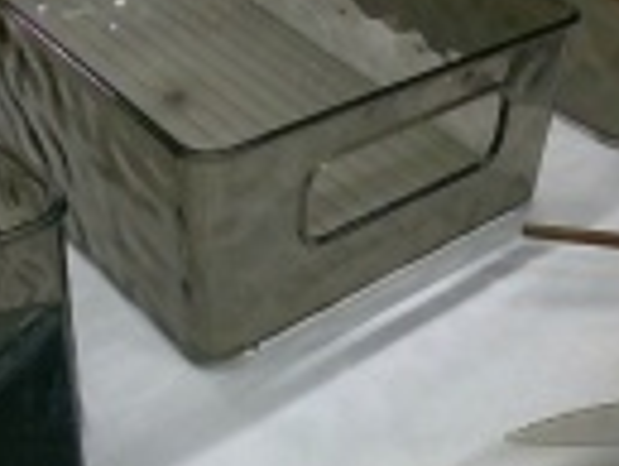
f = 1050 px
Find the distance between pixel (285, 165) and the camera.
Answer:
About 28.1 cm.
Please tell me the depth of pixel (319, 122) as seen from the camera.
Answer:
About 27.8 cm.
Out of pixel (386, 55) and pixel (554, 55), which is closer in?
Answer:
Pixel (554, 55).
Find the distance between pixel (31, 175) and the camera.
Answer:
About 25.7 cm.
